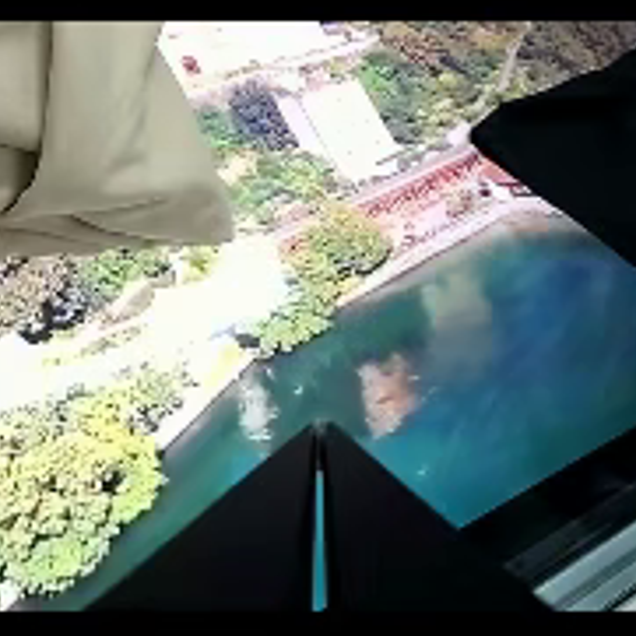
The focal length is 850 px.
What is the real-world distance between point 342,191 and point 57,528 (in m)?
0.331

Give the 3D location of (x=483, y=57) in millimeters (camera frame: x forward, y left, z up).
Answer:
(778, -151, 238)

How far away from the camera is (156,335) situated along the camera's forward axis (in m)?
0.565

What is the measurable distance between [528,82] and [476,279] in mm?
228

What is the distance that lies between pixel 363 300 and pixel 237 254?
100 mm

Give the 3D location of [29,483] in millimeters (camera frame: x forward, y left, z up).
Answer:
(499, 172, -99)

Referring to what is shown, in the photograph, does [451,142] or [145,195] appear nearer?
[145,195]

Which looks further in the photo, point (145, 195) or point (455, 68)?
point (455, 68)

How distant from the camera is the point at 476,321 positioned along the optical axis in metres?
0.657

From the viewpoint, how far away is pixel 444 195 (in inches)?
27.45

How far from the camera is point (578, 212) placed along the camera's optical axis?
738mm

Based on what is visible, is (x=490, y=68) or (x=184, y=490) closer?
(x=184, y=490)

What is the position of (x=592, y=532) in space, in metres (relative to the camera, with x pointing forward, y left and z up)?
(0.617, -0.199, -0.156)

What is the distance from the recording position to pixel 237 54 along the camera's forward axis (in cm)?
68.6

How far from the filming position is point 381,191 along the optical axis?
677 mm

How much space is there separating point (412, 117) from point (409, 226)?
0.108m

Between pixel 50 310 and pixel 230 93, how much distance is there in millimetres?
235

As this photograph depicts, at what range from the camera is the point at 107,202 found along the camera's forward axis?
500 mm

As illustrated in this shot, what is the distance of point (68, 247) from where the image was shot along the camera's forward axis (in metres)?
0.566

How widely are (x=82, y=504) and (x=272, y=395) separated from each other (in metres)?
0.144

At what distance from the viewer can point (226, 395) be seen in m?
0.564
